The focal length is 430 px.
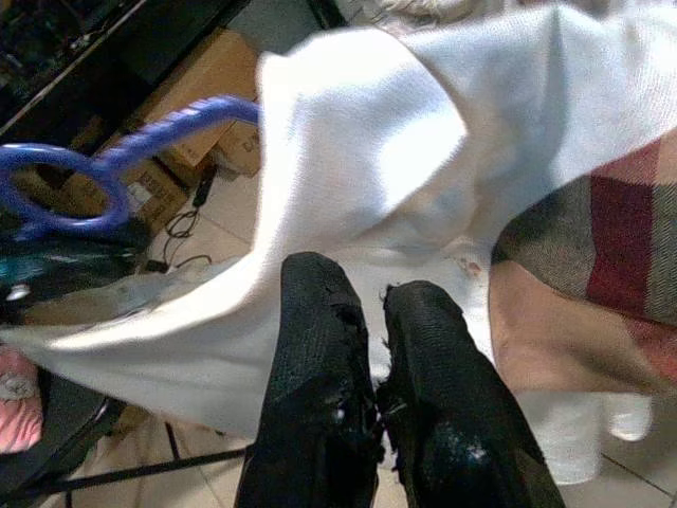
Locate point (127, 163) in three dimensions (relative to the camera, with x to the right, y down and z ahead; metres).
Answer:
(-0.059, -0.024, 0.117)

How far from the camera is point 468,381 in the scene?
0.205 feet

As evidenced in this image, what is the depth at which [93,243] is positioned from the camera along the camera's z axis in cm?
16.6

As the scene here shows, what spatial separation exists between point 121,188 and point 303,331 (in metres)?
0.10

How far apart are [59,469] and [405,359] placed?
101.4 centimetres

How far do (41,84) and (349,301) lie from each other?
1.37 metres

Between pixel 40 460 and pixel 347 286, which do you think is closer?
pixel 347 286

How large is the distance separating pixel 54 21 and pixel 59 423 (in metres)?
1.00

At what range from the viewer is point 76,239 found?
166mm

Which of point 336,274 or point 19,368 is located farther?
point 19,368

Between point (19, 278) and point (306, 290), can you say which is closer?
point (306, 290)

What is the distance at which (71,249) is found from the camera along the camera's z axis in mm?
163

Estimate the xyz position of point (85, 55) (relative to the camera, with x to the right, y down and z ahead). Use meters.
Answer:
(-0.663, -0.507, 1.088)

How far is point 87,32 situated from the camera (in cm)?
113.1

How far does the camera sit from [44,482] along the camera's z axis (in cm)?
81.6

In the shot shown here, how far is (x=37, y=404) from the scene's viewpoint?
84.5 centimetres

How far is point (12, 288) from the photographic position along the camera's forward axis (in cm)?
16.4
